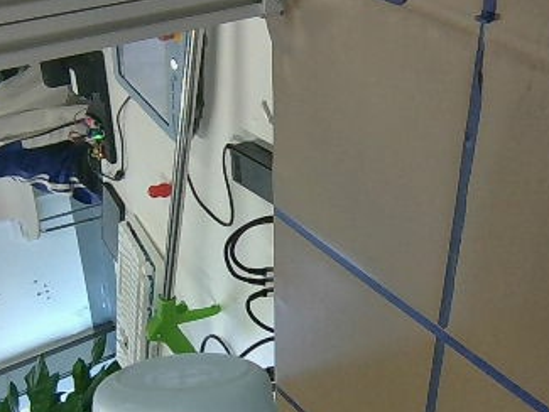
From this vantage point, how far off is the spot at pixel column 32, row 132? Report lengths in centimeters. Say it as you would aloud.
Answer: One hundred sixty-two centimetres.
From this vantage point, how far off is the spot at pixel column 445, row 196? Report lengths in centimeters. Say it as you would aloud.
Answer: Fifty-seven centimetres.
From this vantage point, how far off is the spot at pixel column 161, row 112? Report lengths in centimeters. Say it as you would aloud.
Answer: One hundred six centimetres.
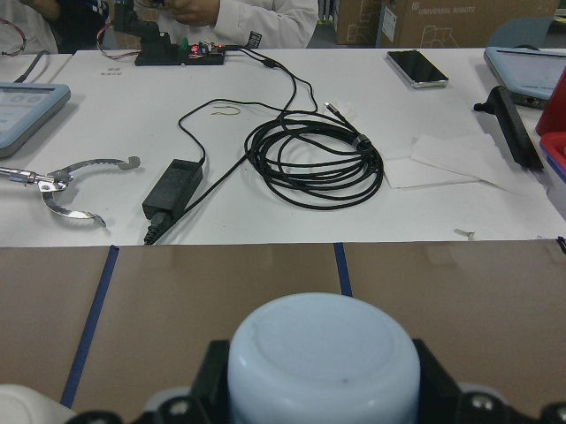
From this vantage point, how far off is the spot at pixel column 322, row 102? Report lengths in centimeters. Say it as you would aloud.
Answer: Eighty centimetres.
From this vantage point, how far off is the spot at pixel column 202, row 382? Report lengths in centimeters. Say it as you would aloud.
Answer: Twelve centimetres.
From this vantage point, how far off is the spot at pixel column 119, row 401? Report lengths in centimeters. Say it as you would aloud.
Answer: Thirty-two centimetres.
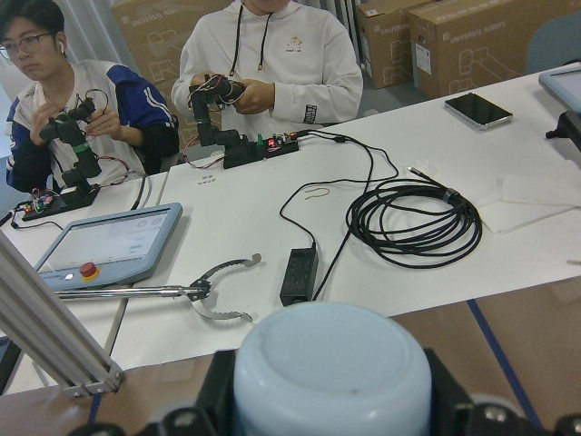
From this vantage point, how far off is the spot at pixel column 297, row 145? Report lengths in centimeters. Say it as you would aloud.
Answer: One hundred five centimetres.
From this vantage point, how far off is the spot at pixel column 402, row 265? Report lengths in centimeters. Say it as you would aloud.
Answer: Sixty-eight centimetres.
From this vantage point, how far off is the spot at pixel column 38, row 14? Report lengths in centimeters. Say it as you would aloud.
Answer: One hundred nineteen centimetres.
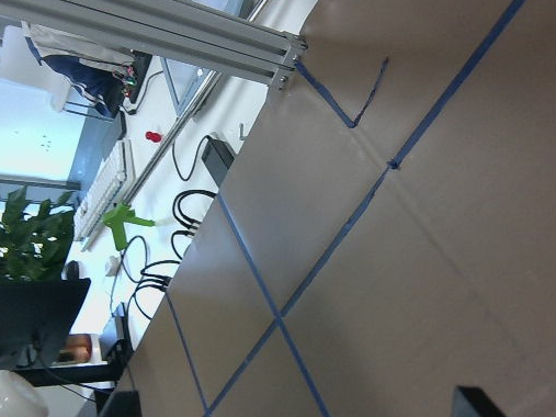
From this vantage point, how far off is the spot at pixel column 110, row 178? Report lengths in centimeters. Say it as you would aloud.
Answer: One hundred thirty-two centimetres.
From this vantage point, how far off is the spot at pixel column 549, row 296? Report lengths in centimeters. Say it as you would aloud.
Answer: Thirty-nine centimetres.
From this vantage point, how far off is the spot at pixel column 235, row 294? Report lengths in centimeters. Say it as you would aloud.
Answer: Seventy-three centimetres.
